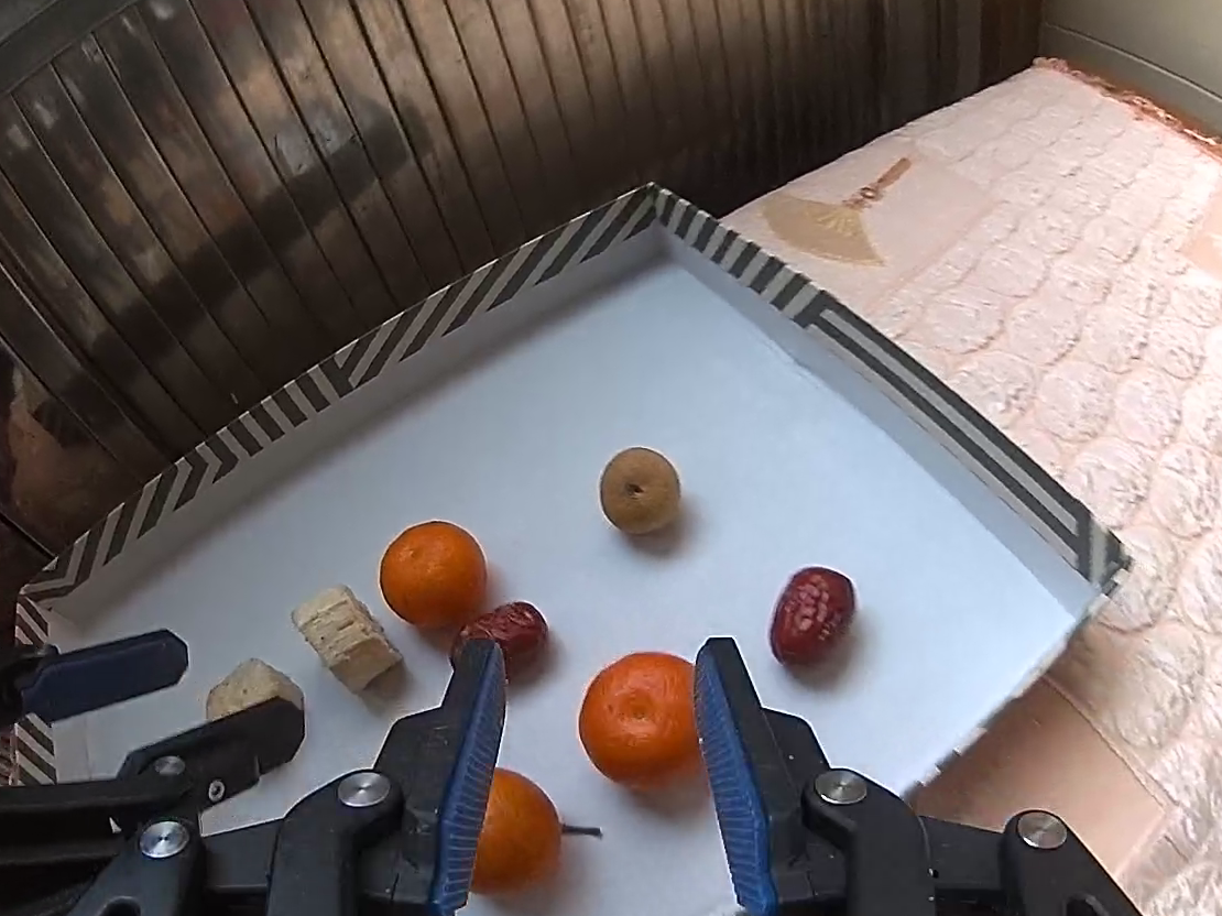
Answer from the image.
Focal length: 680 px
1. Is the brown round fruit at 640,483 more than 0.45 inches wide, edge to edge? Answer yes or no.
Yes.
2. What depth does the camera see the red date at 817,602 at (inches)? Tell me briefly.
Maybe 6.4 inches.
